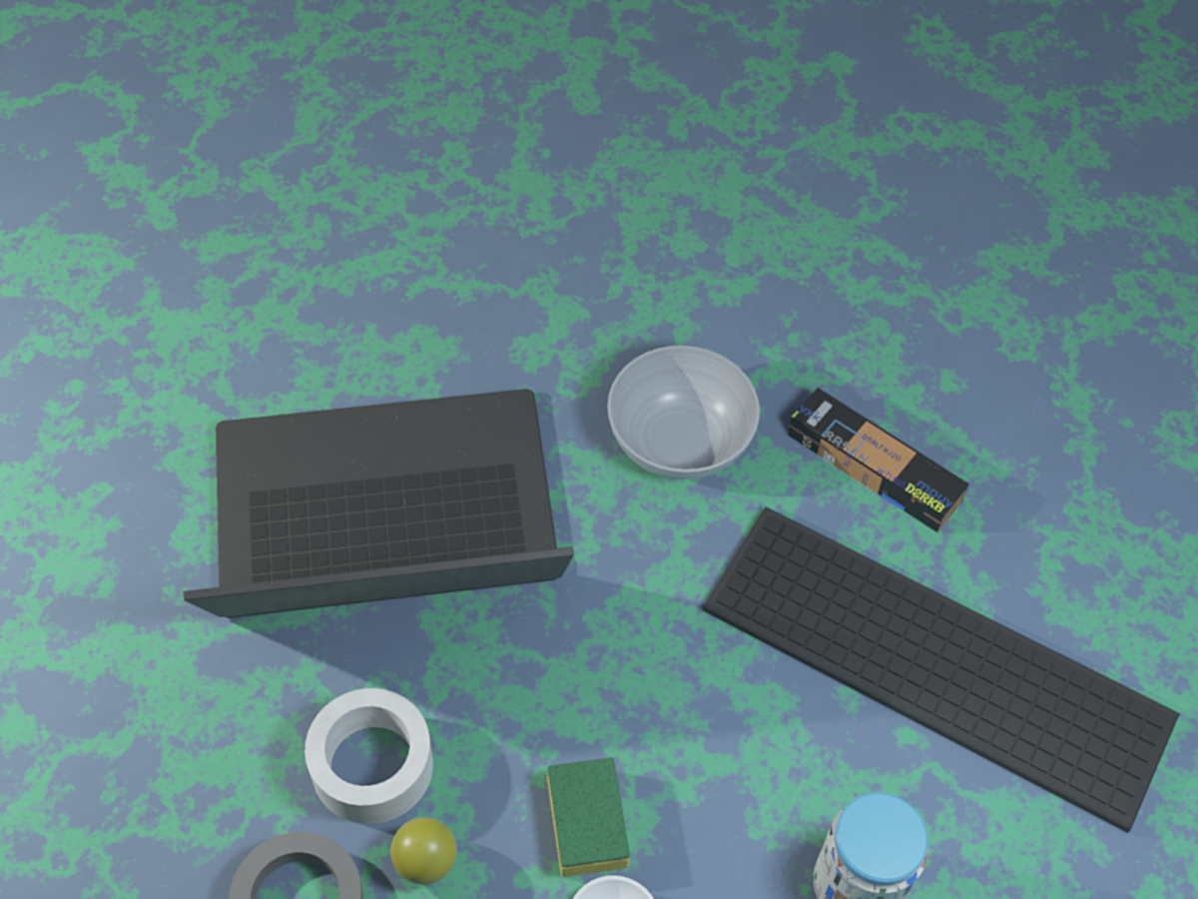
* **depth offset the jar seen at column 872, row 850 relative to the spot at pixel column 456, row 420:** -35 centimeters
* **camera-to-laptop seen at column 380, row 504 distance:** 164 centimeters
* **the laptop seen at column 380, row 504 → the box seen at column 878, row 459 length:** 50 centimeters
